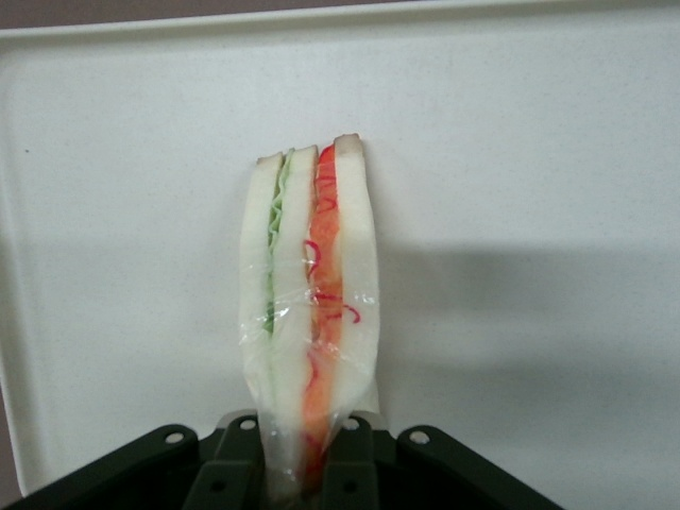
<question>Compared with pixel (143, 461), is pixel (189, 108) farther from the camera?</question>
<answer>Yes.</answer>
